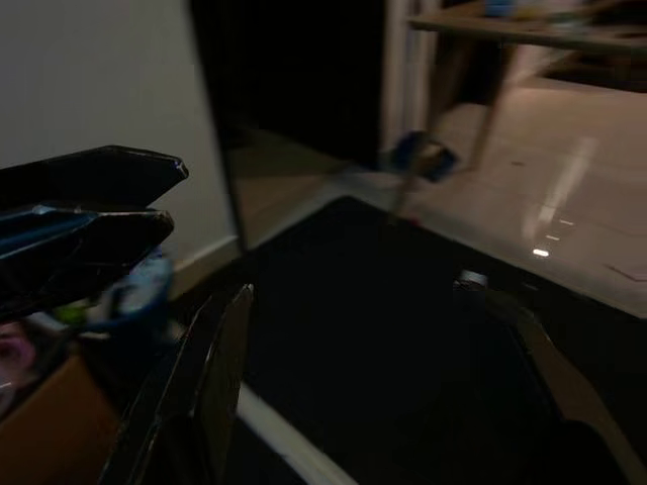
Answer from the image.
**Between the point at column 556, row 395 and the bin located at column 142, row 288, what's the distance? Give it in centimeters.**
100.2 centimeters

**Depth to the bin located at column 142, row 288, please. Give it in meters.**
The camera is 0.952 meters from the bin located at column 142, row 288.

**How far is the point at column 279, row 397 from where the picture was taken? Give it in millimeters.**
891 millimeters or so.

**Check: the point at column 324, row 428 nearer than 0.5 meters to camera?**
Nope

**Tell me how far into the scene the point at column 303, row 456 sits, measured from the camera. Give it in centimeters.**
The depth is 79.9 centimeters.

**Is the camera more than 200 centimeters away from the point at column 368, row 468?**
Nope

